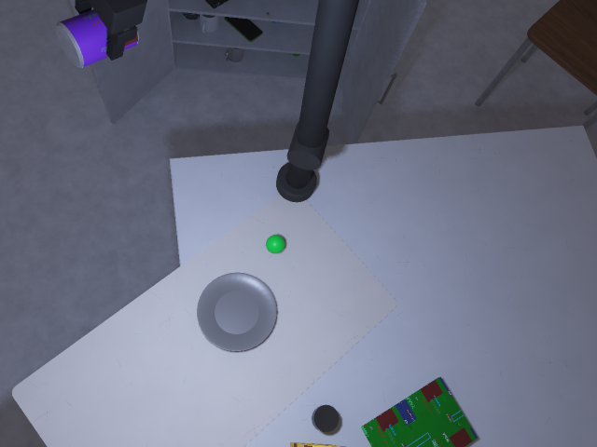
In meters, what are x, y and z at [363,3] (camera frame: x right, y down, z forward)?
(0.239, -0.812, 1.934)

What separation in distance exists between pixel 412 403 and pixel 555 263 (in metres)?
0.479

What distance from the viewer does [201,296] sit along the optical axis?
1030 mm

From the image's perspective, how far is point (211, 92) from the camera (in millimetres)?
2180

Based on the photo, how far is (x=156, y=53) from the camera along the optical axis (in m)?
2.002

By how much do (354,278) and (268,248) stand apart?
19.4cm

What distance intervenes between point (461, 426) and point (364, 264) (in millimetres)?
367

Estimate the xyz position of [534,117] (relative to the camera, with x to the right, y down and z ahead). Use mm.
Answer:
(1074, -481, 2387)

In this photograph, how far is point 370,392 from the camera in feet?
3.376

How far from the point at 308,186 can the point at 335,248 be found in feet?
0.475

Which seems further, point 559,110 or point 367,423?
point 559,110

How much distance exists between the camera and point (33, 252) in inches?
72.26

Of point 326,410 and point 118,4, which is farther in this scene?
point 326,410

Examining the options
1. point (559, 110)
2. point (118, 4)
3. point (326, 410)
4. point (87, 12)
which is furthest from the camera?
point (559, 110)

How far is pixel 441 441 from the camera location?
100.5 centimetres

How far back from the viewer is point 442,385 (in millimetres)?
1045

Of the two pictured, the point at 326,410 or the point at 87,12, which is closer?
the point at 87,12

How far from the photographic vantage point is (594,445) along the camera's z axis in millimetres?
1057

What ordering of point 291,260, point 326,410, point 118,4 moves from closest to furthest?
point 118,4 < point 326,410 < point 291,260

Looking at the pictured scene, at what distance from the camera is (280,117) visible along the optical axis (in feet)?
7.171

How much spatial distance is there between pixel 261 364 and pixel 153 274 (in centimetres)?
96.8

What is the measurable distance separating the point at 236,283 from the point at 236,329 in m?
0.091

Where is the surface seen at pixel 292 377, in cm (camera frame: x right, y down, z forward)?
(-1.2, 29.9, 101.6)
